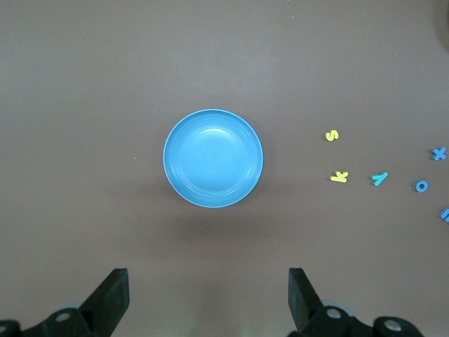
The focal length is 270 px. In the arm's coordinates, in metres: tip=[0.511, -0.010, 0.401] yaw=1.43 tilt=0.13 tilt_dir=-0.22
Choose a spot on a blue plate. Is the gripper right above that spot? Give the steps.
Blue plate: at (212, 150)
Going straight down, the gripper lands at: (223, 160)
Gap right in the image: about -0.021 m
Gap up in the image: about 0.020 m
Image right, in the arm's axes = (cos(yaw), sin(yaw)) = (cos(1.43), sin(1.43)) = (0.140, 0.990)
Image up, in the arm's axes = (-sin(yaw), cos(yaw)) = (-0.990, 0.140)
Move = gap right * image right + gap up * image up = -0.021 * (0.140, 0.990) + 0.020 * (-0.990, 0.140) = (-0.023, -0.018) m
Target = tip + move = (0.511, -0.010) + (-0.023, -0.018) = (0.488, -0.028) m
Distance to move = sqrt((-0.023)^2 + (-0.018)^2) = 0.029 m
Lined up (within 0.02 m)? 0.029 >= 0.02, so no
